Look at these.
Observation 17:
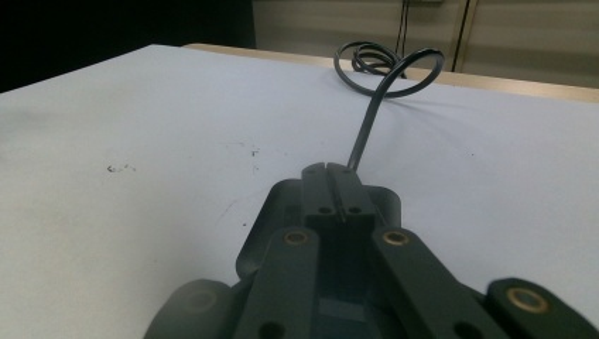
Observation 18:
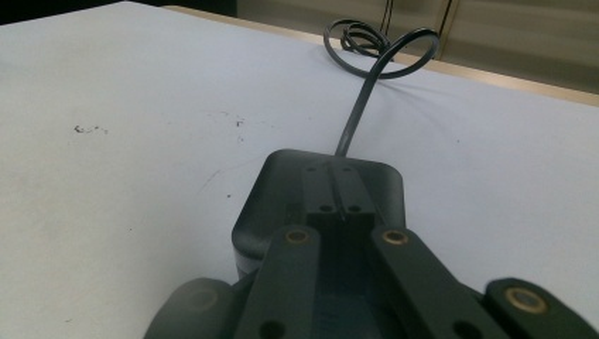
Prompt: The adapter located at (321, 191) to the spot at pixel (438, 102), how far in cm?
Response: Around 26.1 centimetres, point to point.

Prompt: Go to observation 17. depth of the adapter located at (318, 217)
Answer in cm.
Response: About 8.6 centimetres.

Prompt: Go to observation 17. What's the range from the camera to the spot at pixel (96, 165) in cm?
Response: It's about 28.1 centimetres away.

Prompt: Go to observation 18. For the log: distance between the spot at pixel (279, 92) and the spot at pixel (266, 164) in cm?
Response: Approximately 19.1 centimetres.

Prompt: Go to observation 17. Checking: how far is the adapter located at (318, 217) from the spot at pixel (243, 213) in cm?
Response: They're about 13.9 centimetres apart.

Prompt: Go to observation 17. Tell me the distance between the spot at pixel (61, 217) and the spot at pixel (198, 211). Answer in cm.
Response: About 10.7 centimetres.

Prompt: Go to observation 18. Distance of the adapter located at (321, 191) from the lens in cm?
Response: 9.1 centimetres or so.

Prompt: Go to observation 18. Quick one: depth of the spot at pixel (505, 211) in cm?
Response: Around 19.6 centimetres.

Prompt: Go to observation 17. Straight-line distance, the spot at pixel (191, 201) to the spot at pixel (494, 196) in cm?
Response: Around 21.8 centimetres.

